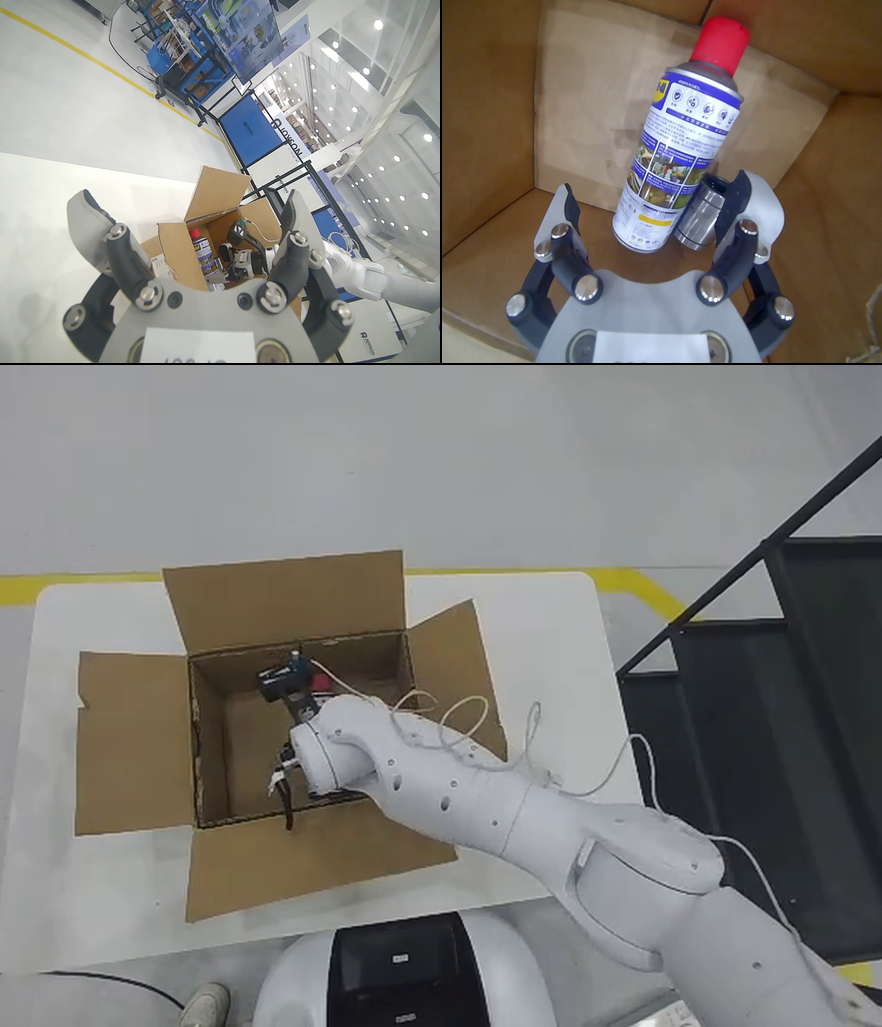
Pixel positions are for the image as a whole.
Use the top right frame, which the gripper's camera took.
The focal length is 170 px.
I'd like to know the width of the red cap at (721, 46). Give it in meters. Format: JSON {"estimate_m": 0.031}
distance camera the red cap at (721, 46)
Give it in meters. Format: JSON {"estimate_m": 0.100}
